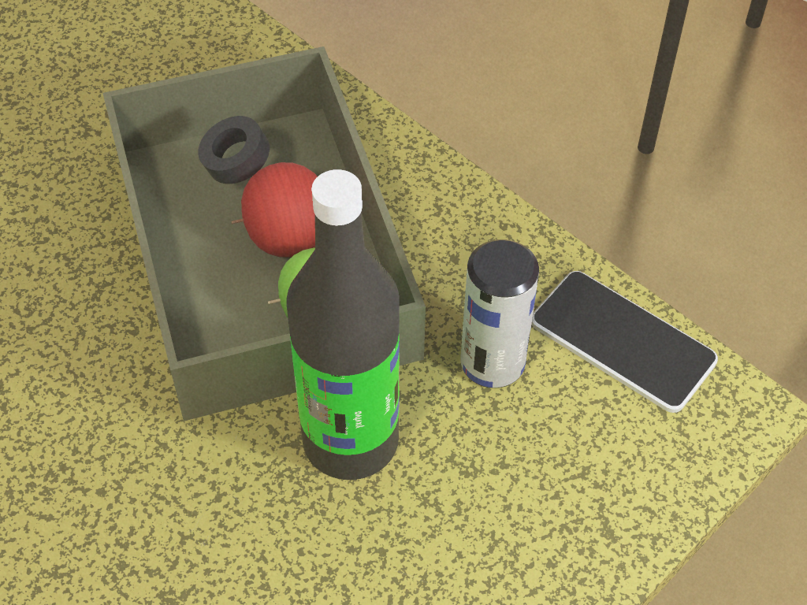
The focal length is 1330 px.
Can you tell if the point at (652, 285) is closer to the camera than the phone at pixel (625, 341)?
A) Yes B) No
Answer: B)
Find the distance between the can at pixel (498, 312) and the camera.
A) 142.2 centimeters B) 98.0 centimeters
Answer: B)
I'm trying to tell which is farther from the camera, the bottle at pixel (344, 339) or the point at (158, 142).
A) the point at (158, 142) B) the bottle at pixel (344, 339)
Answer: A)
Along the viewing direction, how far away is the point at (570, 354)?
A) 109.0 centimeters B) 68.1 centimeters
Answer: A)
